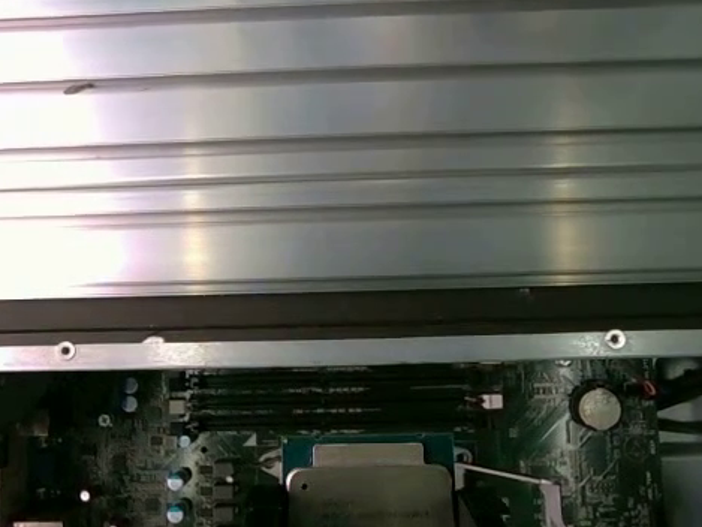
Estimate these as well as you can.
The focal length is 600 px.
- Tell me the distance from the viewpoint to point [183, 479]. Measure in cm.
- 28.4 centimeters.
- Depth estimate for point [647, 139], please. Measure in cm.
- 33.7 centimeters.
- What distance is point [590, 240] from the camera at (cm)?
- 33.1 centimeters.
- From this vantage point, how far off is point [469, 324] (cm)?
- 15.0 centimeters.
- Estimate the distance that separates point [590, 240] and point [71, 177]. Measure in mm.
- 294 millimeters.
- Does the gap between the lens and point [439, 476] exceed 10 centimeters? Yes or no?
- Yes.
